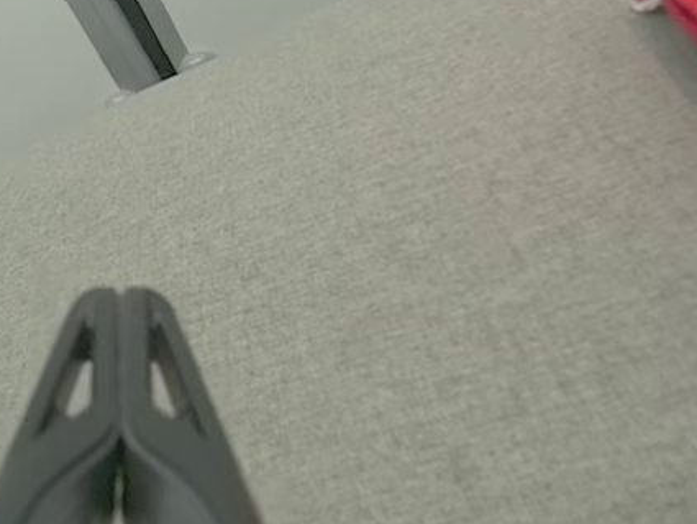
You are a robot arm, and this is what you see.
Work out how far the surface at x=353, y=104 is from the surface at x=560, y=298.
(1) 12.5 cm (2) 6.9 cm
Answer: 1
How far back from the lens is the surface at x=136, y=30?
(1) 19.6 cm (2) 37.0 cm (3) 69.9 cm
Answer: 3
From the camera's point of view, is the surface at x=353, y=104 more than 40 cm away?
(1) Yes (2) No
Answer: 2
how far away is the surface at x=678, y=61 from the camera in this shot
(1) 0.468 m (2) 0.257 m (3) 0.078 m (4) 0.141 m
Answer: 2
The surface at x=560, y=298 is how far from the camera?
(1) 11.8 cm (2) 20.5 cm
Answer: 2
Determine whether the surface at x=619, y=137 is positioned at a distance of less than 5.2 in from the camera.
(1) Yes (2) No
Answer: 2
